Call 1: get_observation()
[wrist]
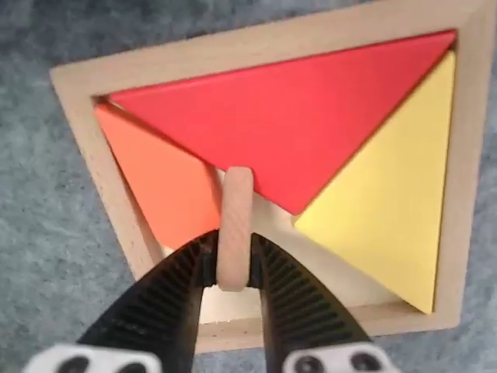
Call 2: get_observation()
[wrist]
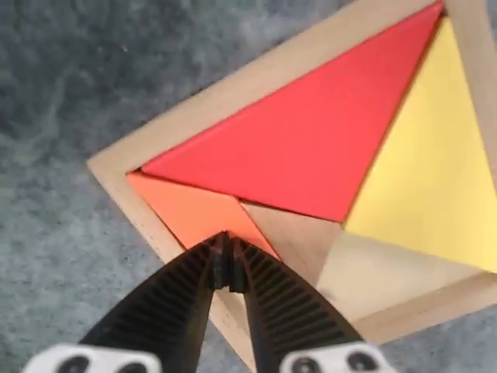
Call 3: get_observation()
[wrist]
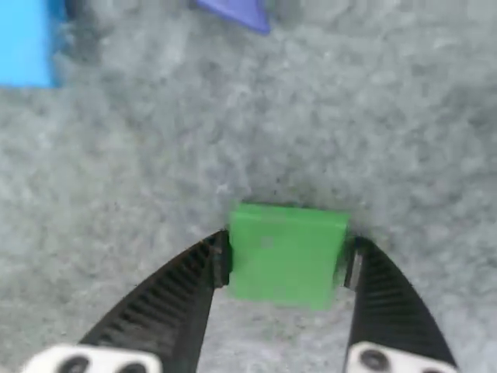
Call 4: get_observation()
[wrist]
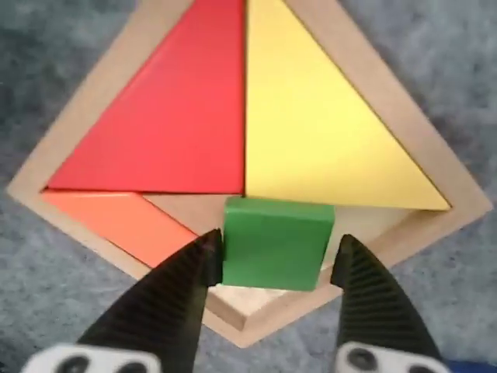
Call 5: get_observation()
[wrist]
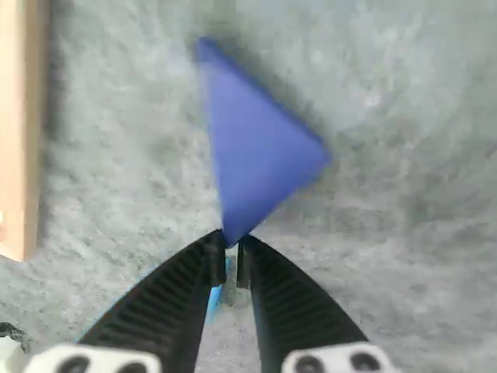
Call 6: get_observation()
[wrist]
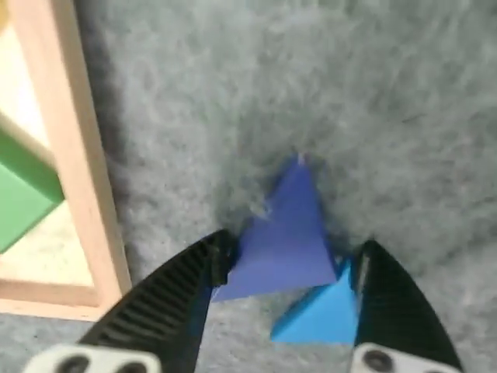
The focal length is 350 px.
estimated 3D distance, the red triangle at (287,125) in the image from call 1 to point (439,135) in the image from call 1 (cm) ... 4.7
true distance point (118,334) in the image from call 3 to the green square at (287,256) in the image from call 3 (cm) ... 6.3
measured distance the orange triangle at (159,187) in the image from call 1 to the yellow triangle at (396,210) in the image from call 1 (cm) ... 8.1
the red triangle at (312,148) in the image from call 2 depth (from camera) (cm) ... 11.6
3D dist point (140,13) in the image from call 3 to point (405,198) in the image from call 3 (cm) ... 9.9
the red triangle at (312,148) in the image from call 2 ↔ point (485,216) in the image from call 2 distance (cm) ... 6.6
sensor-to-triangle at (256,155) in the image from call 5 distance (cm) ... 10.3
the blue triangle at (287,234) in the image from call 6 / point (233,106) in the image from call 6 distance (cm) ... 4.6
